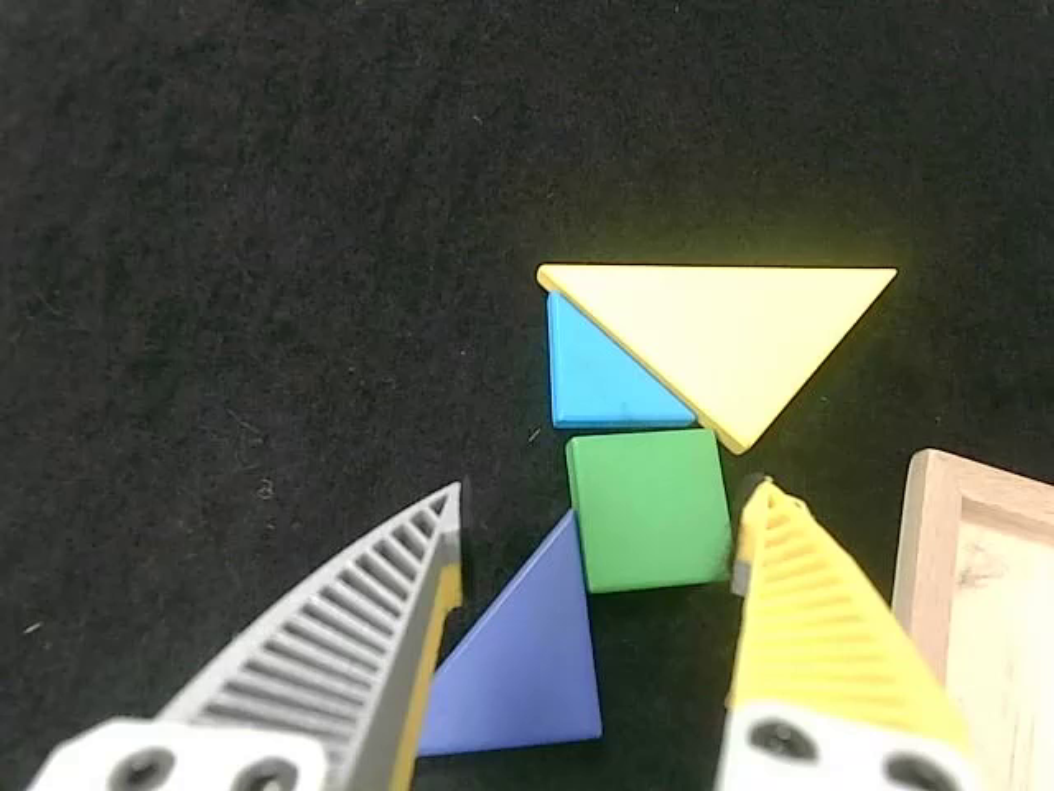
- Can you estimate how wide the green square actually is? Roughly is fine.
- 36 mm
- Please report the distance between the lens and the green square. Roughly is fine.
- 171 mm
